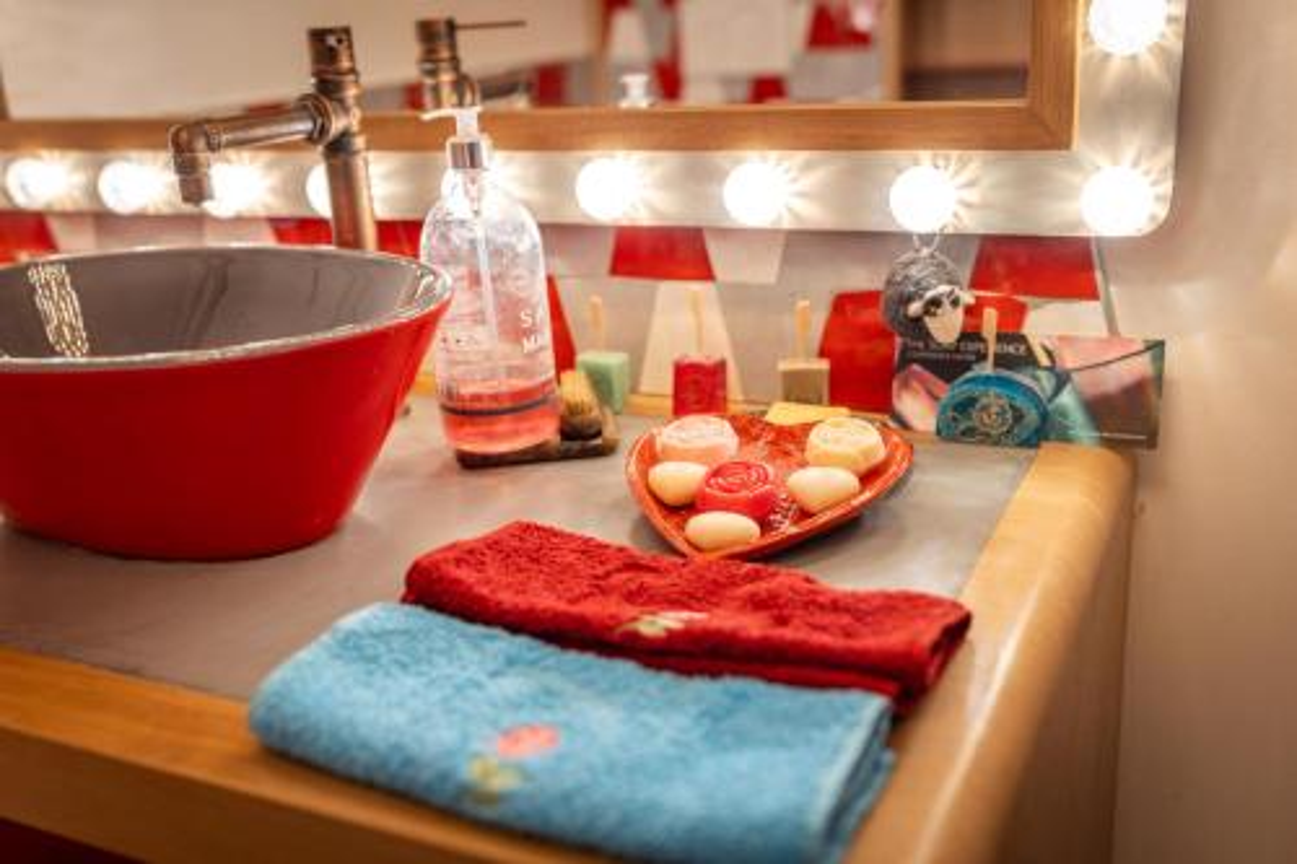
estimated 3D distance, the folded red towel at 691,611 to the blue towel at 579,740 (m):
0.114
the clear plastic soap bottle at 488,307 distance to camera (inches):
49.1
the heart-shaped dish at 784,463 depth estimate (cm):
117.9
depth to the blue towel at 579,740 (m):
0.883
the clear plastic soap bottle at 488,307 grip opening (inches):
2.5
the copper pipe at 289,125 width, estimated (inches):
5.5
